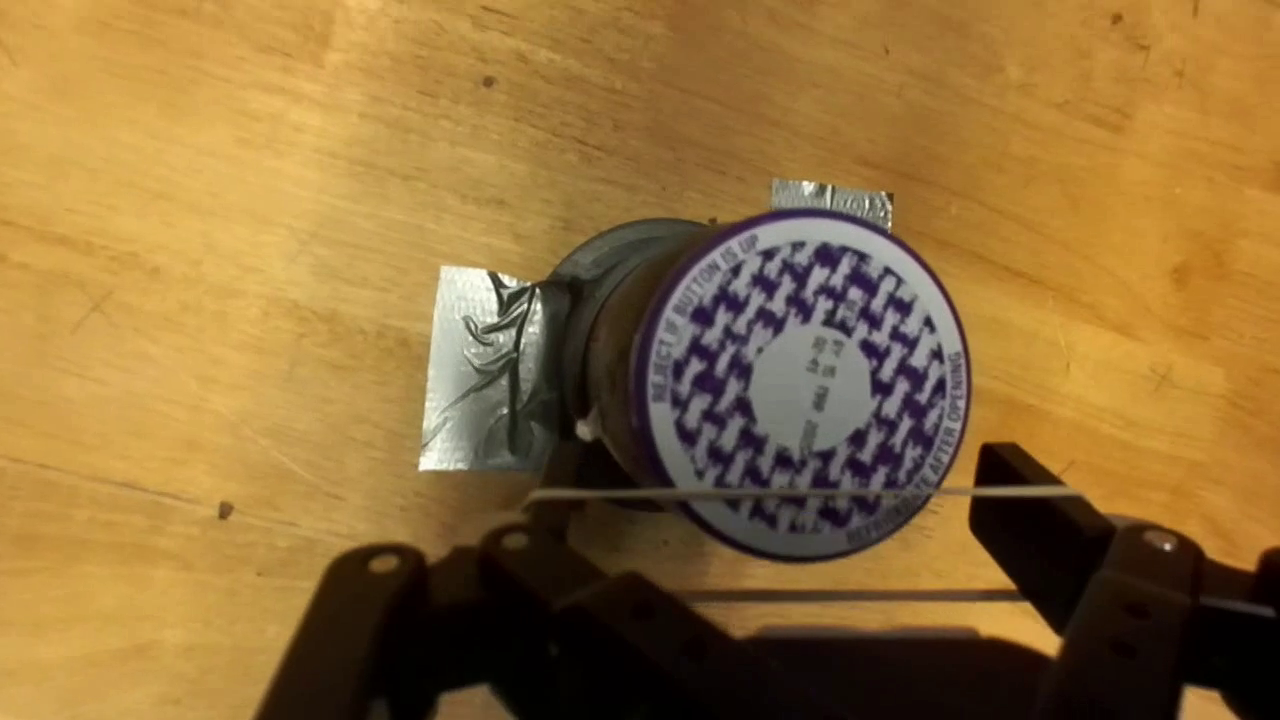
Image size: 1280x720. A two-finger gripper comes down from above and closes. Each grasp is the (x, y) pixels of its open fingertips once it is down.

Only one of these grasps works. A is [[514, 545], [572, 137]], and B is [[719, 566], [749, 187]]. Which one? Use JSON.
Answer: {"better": "B", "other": "slips"}

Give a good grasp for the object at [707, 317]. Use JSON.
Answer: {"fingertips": [[723, 571], [790, 185]]}

